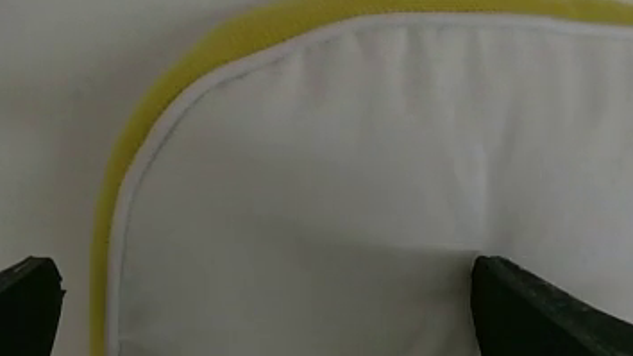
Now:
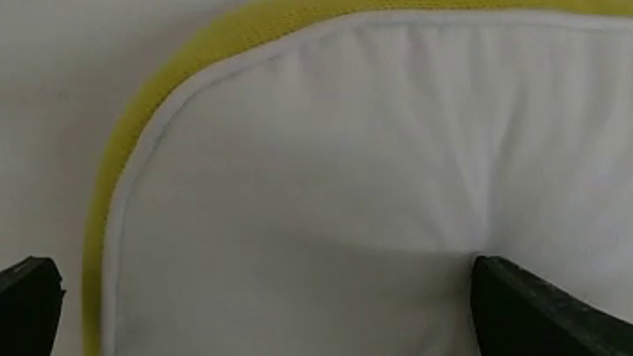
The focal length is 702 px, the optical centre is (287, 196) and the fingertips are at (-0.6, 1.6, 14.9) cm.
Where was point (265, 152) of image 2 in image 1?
[266, 148]
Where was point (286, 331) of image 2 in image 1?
[282, 318]
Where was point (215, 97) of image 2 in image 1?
[222, 97]
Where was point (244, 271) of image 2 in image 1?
[244, 260]
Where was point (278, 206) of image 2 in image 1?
[276, 200]
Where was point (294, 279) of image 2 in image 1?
[289, 269]
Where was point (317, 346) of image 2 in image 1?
[309, 332]
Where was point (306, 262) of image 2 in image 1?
[301, 253]
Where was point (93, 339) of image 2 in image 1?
[99, 322]
